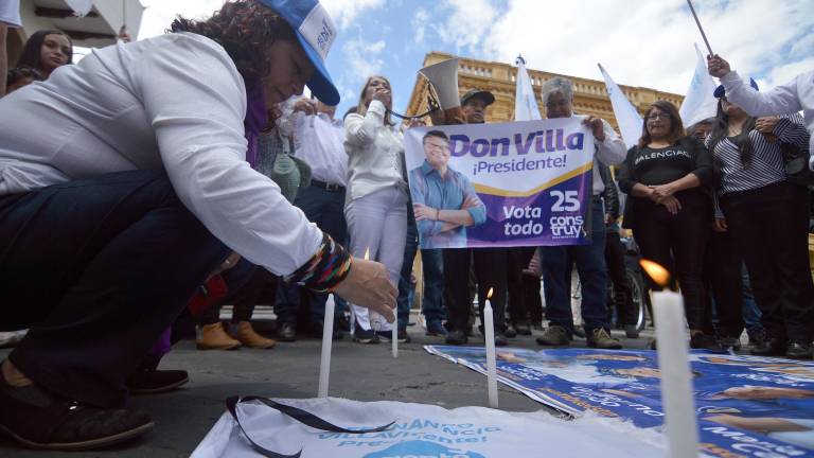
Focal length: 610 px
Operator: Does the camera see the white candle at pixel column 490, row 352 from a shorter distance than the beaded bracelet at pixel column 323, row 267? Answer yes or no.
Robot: No
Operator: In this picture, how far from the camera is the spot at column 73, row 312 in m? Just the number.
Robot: 0.785
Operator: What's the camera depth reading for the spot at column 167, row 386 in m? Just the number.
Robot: 1.062
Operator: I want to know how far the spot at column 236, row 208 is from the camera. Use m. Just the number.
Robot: 0.743
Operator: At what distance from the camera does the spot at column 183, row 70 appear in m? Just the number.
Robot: 0.794
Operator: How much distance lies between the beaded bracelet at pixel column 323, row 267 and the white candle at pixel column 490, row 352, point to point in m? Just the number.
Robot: 0.324
